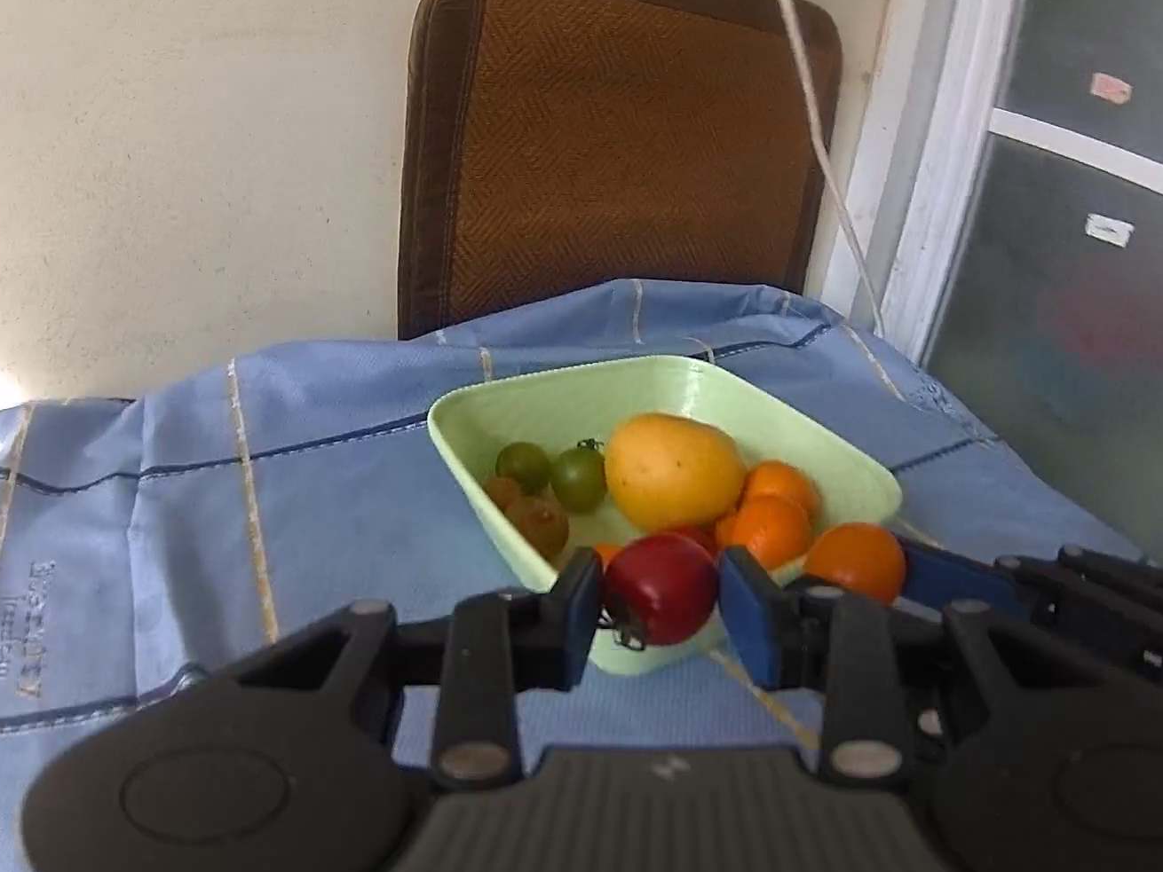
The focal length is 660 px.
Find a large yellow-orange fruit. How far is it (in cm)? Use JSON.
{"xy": [670, 469], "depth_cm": 27.6}
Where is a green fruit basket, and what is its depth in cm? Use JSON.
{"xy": [552, 409], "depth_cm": 33.8}
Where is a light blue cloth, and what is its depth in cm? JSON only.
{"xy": [122, 573], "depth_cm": 21.1}
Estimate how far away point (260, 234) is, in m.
0.345
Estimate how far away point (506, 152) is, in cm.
39.6
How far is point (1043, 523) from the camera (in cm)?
37.5
